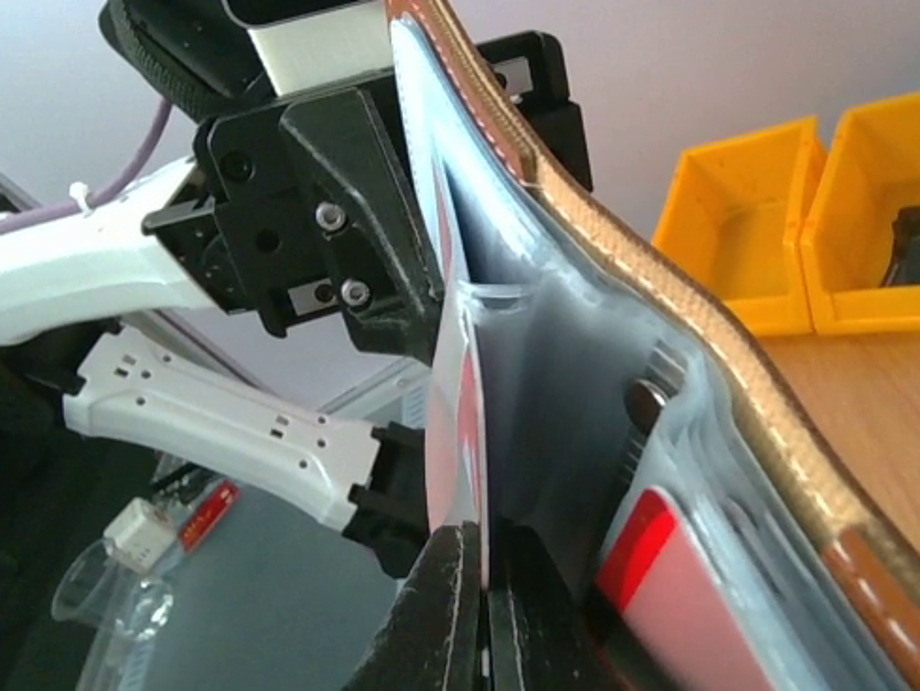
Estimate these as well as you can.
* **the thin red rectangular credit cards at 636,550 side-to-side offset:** 1.6 cm right.
